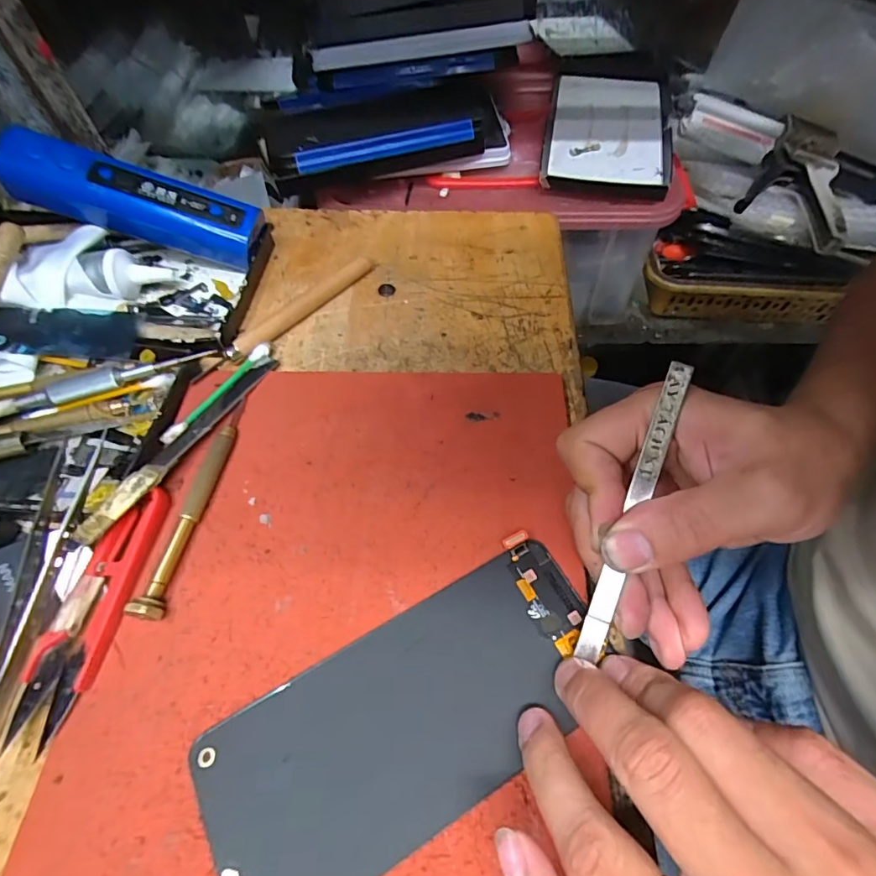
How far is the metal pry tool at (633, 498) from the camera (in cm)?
19.3
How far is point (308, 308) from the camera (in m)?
0.289
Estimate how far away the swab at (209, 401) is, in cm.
25.9
